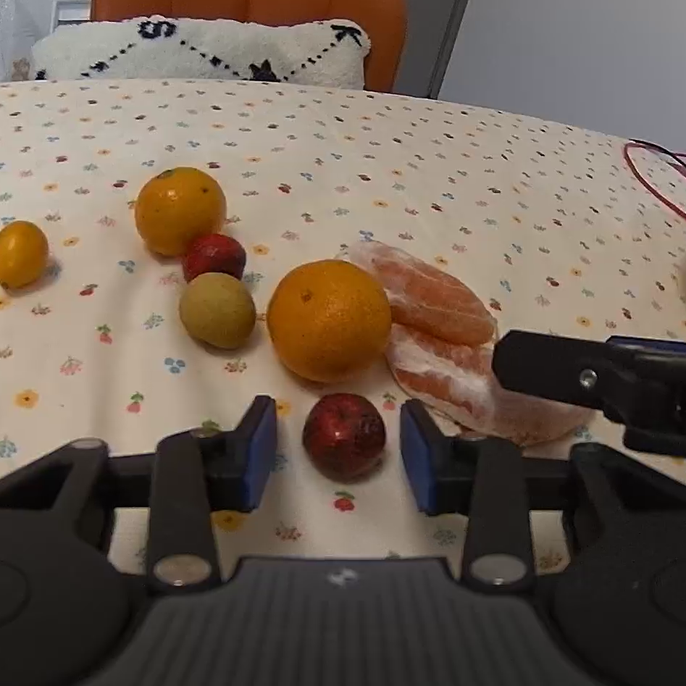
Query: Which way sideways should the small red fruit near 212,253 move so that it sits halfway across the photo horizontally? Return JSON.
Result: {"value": "right"}
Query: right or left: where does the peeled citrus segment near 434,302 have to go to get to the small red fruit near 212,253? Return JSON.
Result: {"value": "left"}
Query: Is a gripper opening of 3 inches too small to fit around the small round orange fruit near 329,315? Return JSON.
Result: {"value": false}
